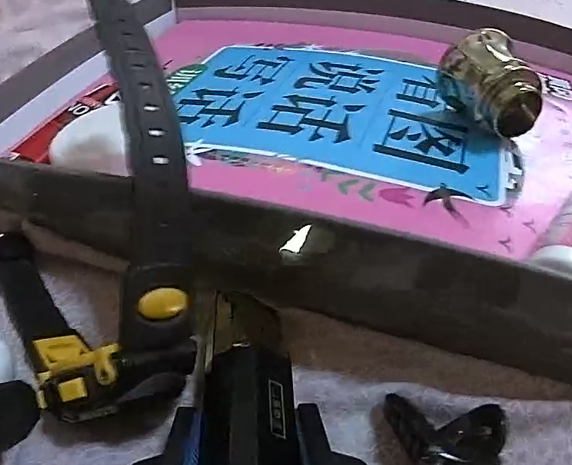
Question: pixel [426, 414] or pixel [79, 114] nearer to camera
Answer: Between pixel [426, 414] and pixel [79, 114], the lens is nearest to pixel [426, 414].

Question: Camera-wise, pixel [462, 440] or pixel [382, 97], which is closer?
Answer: In the comparison between pixel [462, 440] and pixel [382, 97], the closer to the camera is pixel [462, 440].

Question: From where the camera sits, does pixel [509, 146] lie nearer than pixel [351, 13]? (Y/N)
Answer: Y

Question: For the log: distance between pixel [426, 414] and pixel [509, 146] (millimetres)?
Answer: The distance from pixel [426, 414] to pixel [509, 146] is 128mm.

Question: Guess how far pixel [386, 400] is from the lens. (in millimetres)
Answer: The range from the camera to pixel [386, 400] is 117mm.

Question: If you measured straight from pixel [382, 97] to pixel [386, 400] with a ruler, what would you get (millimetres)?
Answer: The direct distance between pixel [382, 97] and pixel [386, 400] works out to 150mm.

